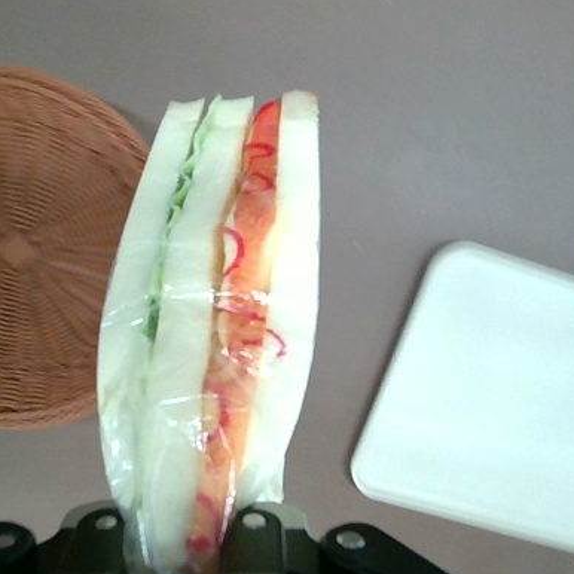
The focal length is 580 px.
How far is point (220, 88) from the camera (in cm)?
49.0
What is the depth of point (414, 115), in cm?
50.4
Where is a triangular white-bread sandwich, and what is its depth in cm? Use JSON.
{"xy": [208, 324], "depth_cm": 13.6}
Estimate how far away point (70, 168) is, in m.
0.484
